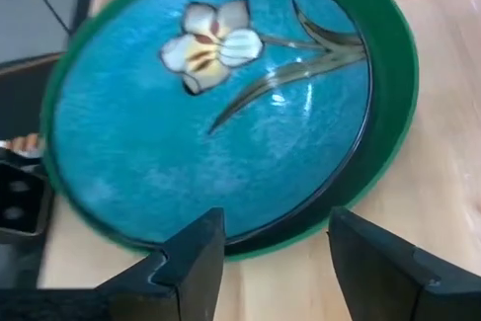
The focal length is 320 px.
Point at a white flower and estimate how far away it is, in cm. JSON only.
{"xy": [217, 44], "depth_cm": 23.6}
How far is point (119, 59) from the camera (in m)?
0.241
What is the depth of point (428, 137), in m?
0.208
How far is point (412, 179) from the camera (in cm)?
20.0
